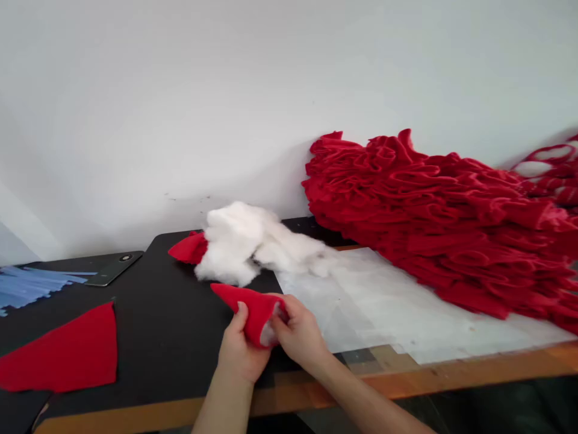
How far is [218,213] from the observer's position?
16.65 inches

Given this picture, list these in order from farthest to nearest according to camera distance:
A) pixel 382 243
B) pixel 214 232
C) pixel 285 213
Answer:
pixel 285 213 > pixel 382 243 > pixel 214 232

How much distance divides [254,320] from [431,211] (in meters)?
0.376

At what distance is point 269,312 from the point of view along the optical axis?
10.55 inches

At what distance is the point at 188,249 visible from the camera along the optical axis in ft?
1.575

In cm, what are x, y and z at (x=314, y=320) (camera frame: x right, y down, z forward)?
(3.3, 19.3, 28.3)

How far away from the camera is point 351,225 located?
0.579m

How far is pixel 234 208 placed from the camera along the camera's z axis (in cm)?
44.8

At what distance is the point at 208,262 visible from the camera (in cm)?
41.3

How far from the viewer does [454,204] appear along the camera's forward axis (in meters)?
0.413

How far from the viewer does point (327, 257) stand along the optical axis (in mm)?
510

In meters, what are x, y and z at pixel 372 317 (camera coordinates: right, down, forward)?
(0.140, 0.237, 0.386)

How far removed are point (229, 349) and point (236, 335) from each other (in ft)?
0.074

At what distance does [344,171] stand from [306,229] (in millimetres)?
296

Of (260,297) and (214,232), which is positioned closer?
(260,297)

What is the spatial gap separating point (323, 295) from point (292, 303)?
14.9cm

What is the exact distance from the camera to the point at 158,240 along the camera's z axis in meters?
0.587

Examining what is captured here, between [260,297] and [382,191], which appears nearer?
[260,297]

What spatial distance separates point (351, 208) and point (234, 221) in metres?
0.291

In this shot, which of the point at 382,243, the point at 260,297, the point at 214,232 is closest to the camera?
the point at 260,297

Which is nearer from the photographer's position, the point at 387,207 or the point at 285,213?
the point at 387,207

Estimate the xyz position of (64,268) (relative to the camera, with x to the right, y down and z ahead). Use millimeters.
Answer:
(-686, 217, 429)

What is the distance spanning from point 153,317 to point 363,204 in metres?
0.643
